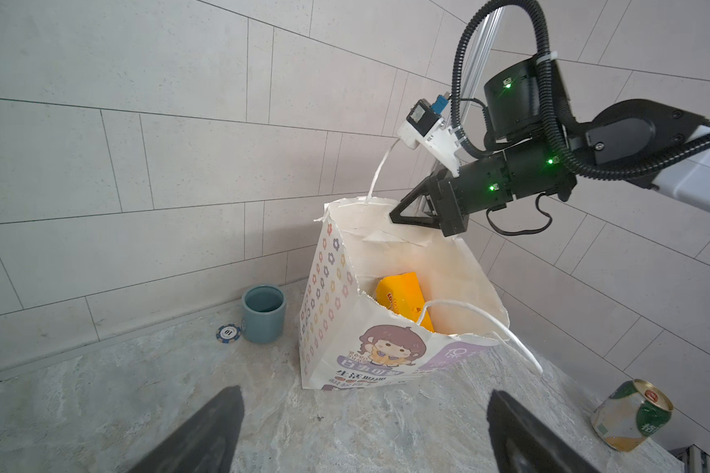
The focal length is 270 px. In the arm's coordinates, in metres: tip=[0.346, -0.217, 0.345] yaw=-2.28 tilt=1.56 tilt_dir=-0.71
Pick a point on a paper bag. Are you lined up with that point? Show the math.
Paper bag: pixel (368, 365)
Going straight down, the gripper lands: below the picture
Gap right in the picture: about 0.052 m
Gap up in the picture: about 0.193 m
Picture right, in the arm's axes = (cos(yaw), sin(yaw)) = (cos(-2.28), sin(-2.28)) = (-0.651, -0.759)
Picture up, in the arm's axes = (-sin(yaw), cos(yaw)) = (0.759, -0.651)
Move = gap right * picture right + gap up * picture up = 0.052 * (-0.651, -0.759) + 0.193 * (0.759, -0.651) = (0.113, -0.165) m
New position = tip + move = (0.346, -0.217) + (0.113, -0.165) = (0.459, -0.382) m
Distance to move = sqrt(0.113^2 + (-0.165)^2) = 0.200 m
Lined up (within 0.02 m)? 0.200 >= 0.02, so no
